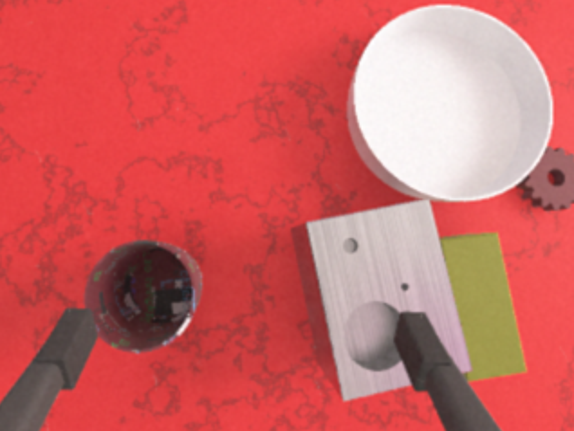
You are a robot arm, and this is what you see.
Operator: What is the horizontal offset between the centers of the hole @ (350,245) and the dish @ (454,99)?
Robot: 11.7 centimeters.
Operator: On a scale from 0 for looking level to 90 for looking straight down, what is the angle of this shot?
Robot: 81 degrees.
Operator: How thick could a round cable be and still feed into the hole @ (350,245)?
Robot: 0.8 centimeters.
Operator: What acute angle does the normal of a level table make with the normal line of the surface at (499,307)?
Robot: 0 degrees.
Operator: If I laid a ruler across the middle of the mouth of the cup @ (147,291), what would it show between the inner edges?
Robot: 4.6 centimeters.
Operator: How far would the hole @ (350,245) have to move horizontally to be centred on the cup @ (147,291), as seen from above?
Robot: 10.2 centimeters.
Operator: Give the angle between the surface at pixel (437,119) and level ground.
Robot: 0 degrees.
